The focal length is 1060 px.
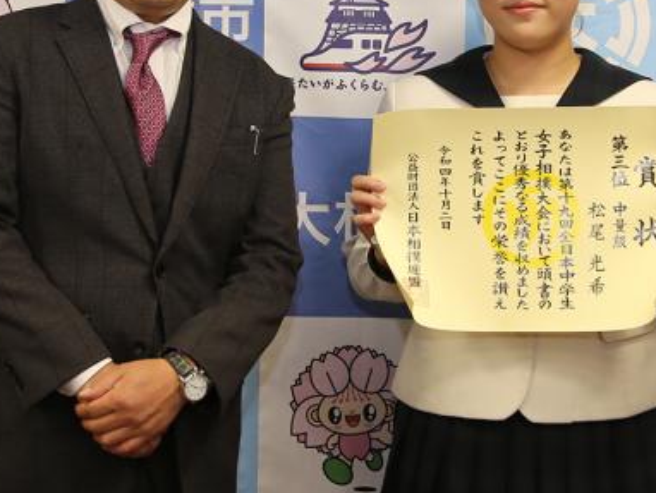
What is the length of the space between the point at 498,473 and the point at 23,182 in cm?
86

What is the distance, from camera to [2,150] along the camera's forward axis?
62.6 inches

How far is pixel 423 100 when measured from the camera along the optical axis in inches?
70.9

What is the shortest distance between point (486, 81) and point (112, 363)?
75 cm

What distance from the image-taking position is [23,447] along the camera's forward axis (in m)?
1.61

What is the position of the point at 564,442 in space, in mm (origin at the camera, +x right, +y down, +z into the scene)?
(369, 305, 1660)

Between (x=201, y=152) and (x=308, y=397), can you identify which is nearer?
(x=201, y=152)

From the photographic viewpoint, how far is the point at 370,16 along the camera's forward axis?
2129 mm

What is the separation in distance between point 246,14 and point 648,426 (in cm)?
111

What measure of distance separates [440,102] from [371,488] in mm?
858

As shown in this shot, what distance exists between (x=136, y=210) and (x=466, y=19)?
0.87m

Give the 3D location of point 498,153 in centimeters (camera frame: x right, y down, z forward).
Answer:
(27, -15, 166)

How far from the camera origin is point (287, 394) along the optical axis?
7.22ft

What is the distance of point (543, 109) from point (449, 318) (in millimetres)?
359

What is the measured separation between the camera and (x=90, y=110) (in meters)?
1.61

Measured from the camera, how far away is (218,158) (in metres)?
1.65

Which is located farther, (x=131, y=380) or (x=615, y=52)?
(x=615, y=52)

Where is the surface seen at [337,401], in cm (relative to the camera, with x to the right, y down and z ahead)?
(2, 31, 219)

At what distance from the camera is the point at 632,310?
5.30ft

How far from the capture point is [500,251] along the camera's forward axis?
1.67 metres
